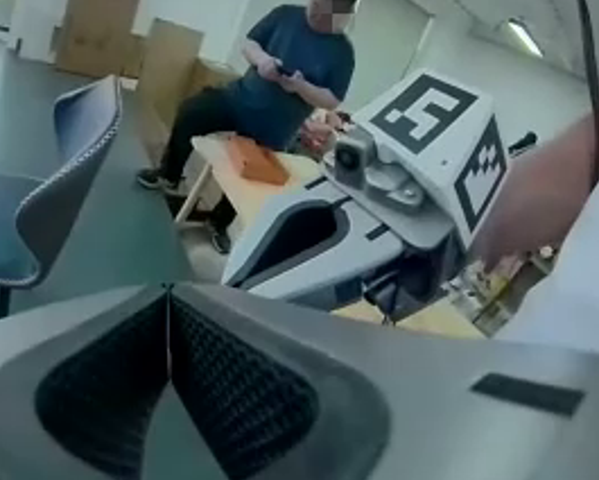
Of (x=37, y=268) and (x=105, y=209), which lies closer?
(x=37, y=268)

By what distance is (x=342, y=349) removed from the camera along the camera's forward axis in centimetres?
8.5

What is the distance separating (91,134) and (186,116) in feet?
4.03

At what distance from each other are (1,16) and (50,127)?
1.85 m

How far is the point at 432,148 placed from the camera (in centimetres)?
19.2

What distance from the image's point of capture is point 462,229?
206 mm

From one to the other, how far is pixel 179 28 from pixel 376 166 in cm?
358.6

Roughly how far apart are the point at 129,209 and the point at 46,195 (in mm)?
1331

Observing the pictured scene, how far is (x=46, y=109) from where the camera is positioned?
1853 millimetres

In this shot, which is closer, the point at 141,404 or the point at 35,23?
the point at 141,404

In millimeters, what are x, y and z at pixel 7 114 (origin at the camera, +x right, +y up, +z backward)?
(-1859, 713, -1567)

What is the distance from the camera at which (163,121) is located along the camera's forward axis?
2889 millimetres

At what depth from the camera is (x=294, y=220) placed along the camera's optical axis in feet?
0.79

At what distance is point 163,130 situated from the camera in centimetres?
262.1

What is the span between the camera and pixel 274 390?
83 mm

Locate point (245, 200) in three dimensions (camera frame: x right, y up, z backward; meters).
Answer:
(-0.197, 0.143, -1.302)

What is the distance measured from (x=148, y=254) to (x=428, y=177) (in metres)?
1.56

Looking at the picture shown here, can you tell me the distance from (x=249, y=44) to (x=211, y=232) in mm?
1241

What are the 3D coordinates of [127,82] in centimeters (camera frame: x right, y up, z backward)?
(-168.8, 155.6, -291.3)

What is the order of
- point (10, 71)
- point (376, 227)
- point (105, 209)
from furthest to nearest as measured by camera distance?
point (10, 71) → point (105, 209) → point (376, 227)

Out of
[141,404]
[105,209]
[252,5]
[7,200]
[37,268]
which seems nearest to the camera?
[141,404]

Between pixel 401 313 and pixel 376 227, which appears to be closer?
pixel 376 227

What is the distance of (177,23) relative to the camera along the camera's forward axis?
2.85 m
